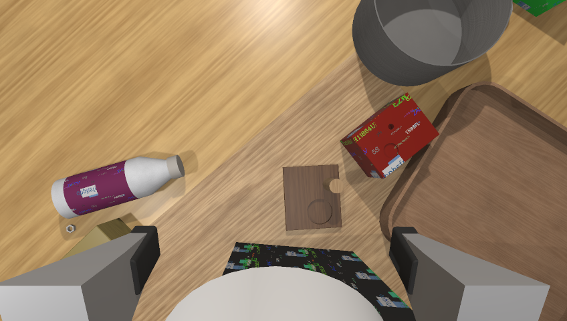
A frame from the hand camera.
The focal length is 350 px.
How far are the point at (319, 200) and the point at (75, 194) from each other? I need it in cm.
About 31 centimetres
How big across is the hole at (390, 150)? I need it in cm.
About 2 centimetres
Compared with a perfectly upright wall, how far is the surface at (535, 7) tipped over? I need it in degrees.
About 0 degrees
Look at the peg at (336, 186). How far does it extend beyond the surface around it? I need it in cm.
About 5 centimetres
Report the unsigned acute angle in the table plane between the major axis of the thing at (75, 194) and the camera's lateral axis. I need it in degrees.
About 16 degrees
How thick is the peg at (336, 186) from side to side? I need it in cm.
About 2 centimetres
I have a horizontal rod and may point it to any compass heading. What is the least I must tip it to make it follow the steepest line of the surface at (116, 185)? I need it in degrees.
About 8 degrees
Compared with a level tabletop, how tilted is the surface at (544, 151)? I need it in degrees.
About 0 degrees
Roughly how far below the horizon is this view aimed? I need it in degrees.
About 87 degrees
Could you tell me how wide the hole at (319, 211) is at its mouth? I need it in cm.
About 4 centimetres
